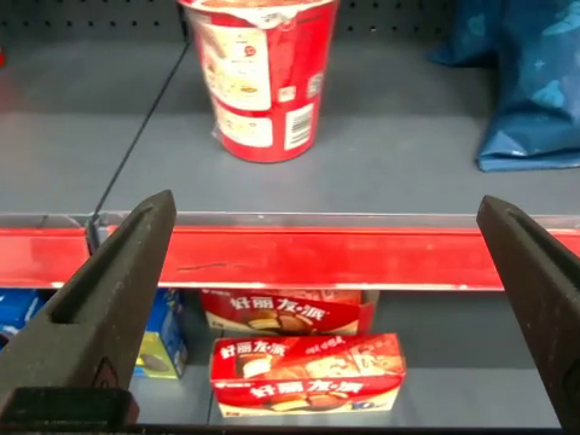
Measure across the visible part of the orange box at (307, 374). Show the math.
Actual span ~ 25.1 cm
Opposite edges: (210, 378), (405, 371)
Span in pixels = sqrt((405 - 210)**2 + (378 - 371)**2) = 195 px
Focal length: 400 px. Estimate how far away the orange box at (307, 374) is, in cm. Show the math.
Depth = focal length * actual span / span in pixels = 400 * 25.1 / 195 = 51.5 cm
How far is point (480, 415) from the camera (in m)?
0.58
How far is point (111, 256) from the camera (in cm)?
9.2
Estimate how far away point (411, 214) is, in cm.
24.8
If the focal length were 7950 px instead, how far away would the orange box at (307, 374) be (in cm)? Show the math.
Depth = focal length * actual span / span in pixels = 7950 * 25.1 / 195 = 1023.3 cm
